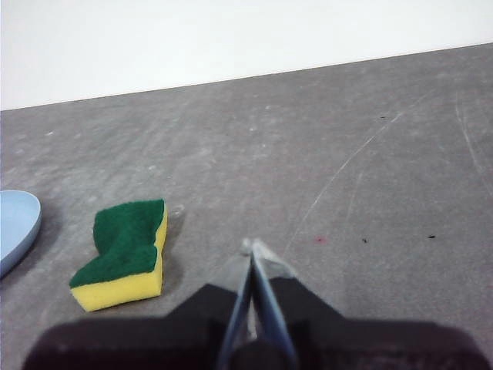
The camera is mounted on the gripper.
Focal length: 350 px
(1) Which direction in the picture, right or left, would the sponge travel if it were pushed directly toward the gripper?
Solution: right
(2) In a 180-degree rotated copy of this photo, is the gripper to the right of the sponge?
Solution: no
